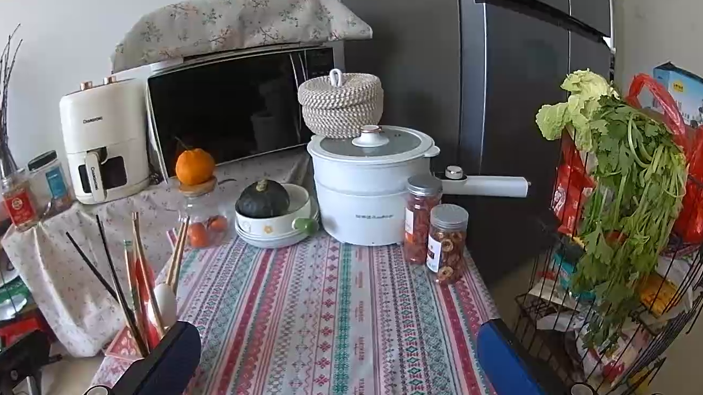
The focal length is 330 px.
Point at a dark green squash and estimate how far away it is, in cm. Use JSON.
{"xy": [265, 198], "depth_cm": 60.5}
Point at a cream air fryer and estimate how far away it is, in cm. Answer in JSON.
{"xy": [103, 121], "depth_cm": 59.1}
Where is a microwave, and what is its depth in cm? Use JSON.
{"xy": [232, 106], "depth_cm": 68.3}
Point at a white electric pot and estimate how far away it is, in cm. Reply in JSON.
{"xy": [360, 176], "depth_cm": 52.7}
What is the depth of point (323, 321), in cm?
46.6
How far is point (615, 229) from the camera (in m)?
0.250
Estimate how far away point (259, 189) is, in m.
0.614
